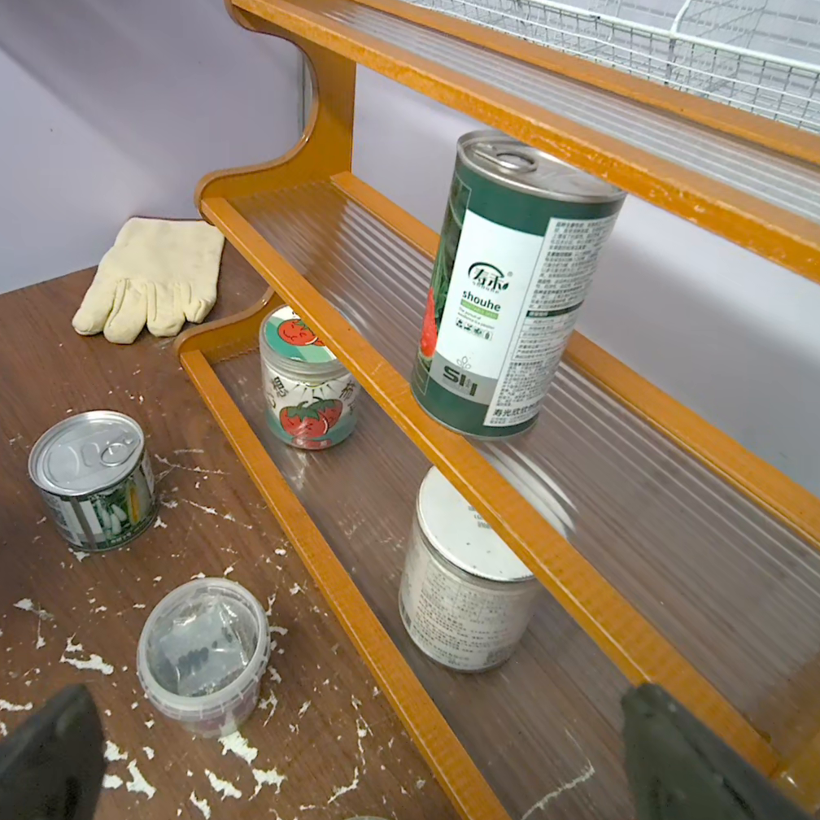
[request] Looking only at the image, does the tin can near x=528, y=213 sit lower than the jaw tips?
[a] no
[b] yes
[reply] a
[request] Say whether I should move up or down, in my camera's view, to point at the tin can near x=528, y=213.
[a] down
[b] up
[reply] b
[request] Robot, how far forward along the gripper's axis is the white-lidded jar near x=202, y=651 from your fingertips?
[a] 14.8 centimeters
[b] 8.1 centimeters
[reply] a
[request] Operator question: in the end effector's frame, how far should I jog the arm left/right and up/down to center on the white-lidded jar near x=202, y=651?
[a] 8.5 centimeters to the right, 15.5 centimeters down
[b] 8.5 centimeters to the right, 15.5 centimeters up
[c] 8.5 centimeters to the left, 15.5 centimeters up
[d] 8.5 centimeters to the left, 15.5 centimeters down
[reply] d
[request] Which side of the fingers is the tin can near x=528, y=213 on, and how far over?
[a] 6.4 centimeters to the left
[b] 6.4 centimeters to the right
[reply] b
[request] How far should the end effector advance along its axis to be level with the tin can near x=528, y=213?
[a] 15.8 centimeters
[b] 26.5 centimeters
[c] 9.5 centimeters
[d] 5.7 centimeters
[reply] a
